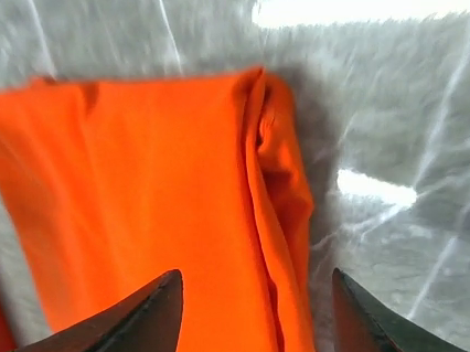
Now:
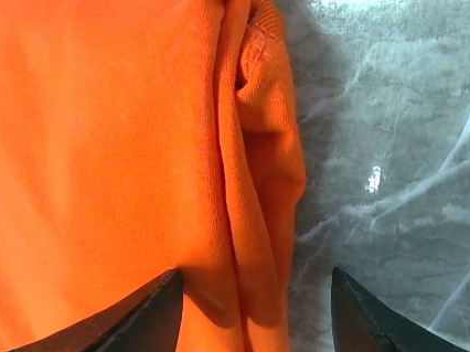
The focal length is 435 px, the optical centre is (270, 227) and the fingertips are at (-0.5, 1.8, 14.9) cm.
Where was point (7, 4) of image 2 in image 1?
[115, 93]
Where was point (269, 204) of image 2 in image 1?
[287, 222]
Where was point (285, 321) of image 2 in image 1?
[306, 310]
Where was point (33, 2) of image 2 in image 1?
[131, 91]
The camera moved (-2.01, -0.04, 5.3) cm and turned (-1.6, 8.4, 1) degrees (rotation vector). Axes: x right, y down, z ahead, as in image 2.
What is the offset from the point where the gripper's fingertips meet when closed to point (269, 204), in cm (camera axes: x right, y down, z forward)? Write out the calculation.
In image 1: (287, 222)
Lens distortion: small
With the camera's turn undone = (287, 222) rotated by (1.6, -8.4, -1) degrees = (223, 210)
Disparity in x = 223 - 269 = -46 px
Pixels from centre = 223 - 270 = -47 px
Depth = (focal length × move right - pixels from centre × move ahead) / disparity = (435 × (-2.01) - (-47) × 5.3) / (-46) = (-874.35 - (-249.1)) / (-46) = -625.25 / (-46) = 13.6 cm
Right of the camera = (x - centre x) × depth / focal length = (269 - 270) × 13.6 / 435 = 0.0 cm
Down from the camera = (y - centre y) × depth / focal length = (204 - 227) × 13.6 / 435 = -0.7 cm
From the fingertips = (right, down, depth) - fingertips = (0.0, -0.7, 13.6) - (-0.5, 1.8, 14.9) = (0.5, -2.5, -1.3) cm
Would the fingertips close on that exact spot? no
